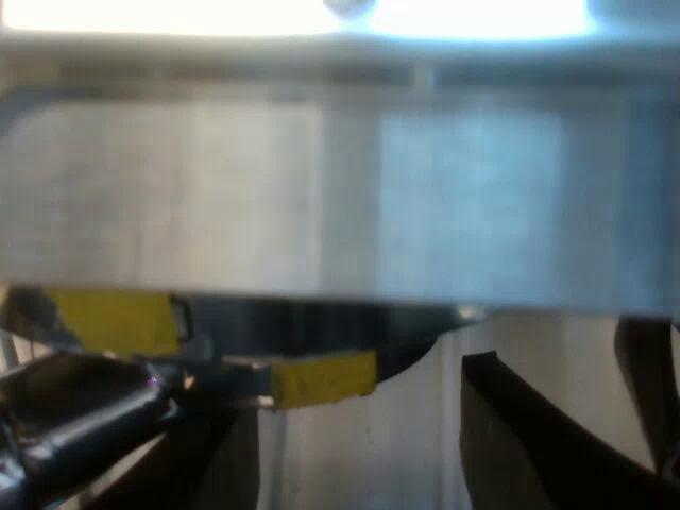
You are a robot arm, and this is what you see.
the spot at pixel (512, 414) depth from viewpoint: 9.4 cm
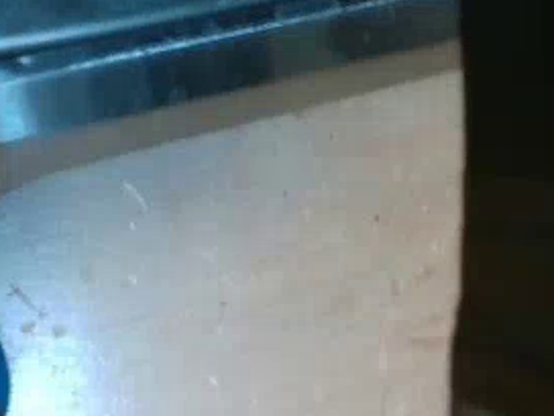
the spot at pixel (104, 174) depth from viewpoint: 27.3 cm
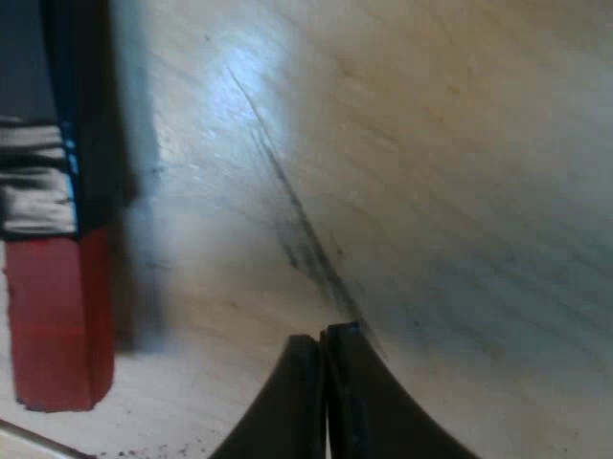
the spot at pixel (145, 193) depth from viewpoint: 15.9 cm
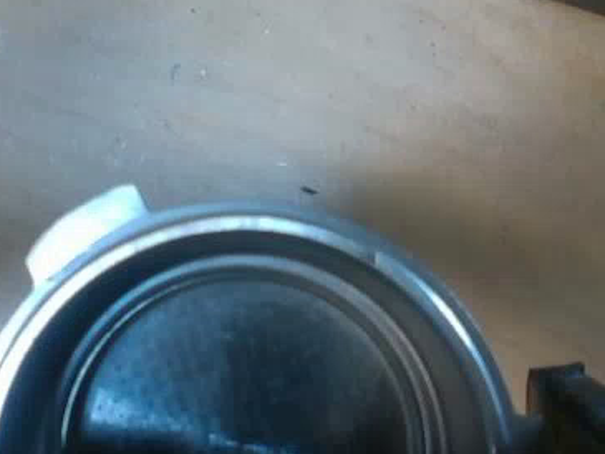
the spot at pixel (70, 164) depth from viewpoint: 28.3 cm
